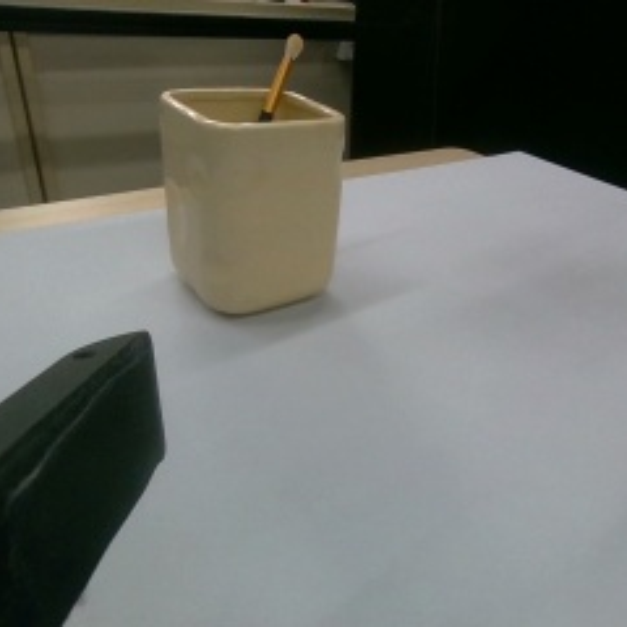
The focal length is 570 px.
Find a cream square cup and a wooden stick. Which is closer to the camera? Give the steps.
Cream square cup: at (252, 197), depth ≈ 27.9 cm
Wooden stick: at (280, 77), depth ≈ 33.3 cm
Comparison: 27.9 < 33.3
Closer to the camera: cream square cup
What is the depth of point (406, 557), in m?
0.199
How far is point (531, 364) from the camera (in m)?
0.311
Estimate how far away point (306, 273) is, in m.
0.327
